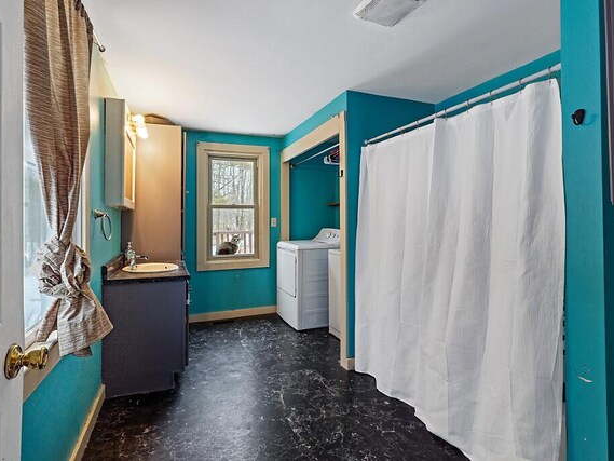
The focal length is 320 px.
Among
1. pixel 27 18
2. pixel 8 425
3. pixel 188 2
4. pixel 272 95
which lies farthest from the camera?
pixel 272 95

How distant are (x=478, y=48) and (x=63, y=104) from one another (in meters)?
2.30

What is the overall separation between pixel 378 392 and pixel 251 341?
1.38 meters

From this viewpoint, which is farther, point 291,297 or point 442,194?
point 291,297

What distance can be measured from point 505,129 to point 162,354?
2.54m

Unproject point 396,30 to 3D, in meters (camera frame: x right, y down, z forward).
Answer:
(0.52, -1.15, 1.87)

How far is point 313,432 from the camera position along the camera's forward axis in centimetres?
186

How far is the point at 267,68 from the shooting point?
7.54ft

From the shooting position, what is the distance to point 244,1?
5.28ft

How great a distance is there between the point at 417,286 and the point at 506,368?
2.16 feet

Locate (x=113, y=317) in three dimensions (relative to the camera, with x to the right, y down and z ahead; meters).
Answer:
(-1.34, 0.60, 2.20)

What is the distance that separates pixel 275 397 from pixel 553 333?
1672 millimetres

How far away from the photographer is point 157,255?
10.00ft

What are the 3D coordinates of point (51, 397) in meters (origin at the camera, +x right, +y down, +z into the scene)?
(-1.05, 0.69, 1.30)

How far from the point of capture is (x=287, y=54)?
2.11m

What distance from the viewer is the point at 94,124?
1.87 m

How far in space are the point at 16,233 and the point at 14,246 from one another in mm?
34

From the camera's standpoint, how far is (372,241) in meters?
2.48

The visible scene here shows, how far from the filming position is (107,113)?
2171 millimetres

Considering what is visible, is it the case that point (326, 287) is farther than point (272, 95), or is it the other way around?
point (326, 287)

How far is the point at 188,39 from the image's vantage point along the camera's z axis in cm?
191

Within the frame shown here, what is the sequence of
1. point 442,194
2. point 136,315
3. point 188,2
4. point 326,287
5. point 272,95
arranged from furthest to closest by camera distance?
point 326,287 > point 272,95 > point 136,315 > point 442,194 > point 188,2

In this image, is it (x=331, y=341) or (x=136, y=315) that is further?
(x=331, y=341)
